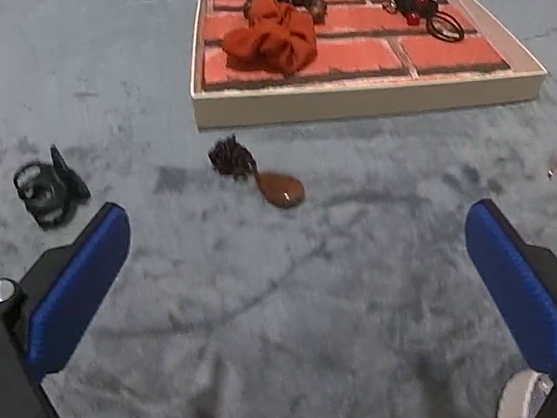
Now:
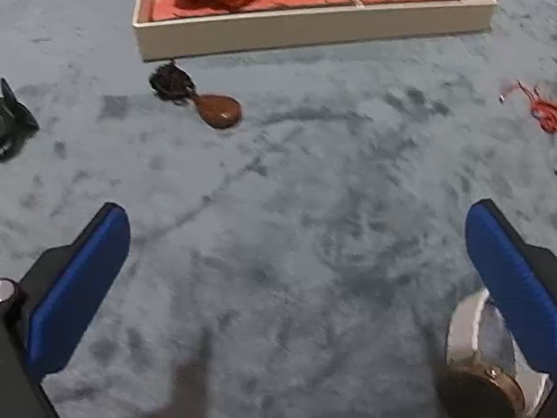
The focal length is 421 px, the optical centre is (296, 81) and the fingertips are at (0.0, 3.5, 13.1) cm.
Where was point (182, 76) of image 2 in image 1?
[242, 152]
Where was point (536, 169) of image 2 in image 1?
out of view
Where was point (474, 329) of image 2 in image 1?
[524, 407]
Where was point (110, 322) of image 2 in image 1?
[180, 402]
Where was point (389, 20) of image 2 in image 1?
[444, 93]
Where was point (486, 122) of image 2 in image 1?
[536, 200]
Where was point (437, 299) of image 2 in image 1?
[488, 377]
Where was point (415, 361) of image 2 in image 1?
out of view
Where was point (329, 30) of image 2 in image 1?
[385, 102]
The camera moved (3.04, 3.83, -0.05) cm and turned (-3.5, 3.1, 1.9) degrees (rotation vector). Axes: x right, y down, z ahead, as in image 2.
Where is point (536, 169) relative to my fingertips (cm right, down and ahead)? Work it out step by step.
Match in image 1: out of view, so can't triangulate
Estimated depth ≈ 26.5 cm
Right of the camera ≈ 17.5 cm
Down from the camera ≈ 6.5 cm
Offset = (right, down, depth) - fingertips = (17.5, 6.5, 26.5) - (0.0, 3.5, 13.1) = (17.5, 3.0, 13.4) cm
Would the fingertips close on that exact spot? no
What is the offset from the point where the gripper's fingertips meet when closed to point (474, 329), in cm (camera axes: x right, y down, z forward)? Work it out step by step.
Match in image 1: (524, 407)
Lens distortion: too large to triangulate
Estimated depth ≈ 15.3 cm
Right of the camera ≈ 8.1 cm
Down from the camera ≈ 11.2 cm
Offset = (right, down, depth) - fingertips = (8.1, 11.2, 15.3) - (0.0, 3.5, 13.1) = (8.1, 7.7, 2.2) cm
Would the fingertips close on that exact spot? no
